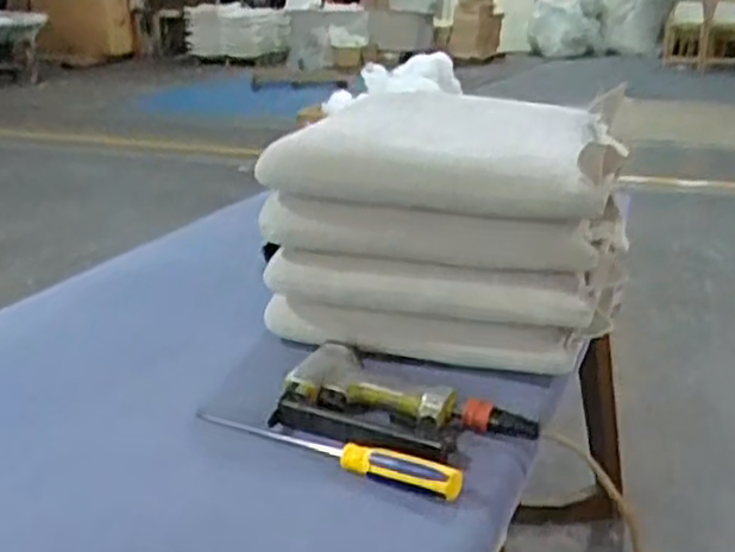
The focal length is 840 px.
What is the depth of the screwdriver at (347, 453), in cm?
75.9
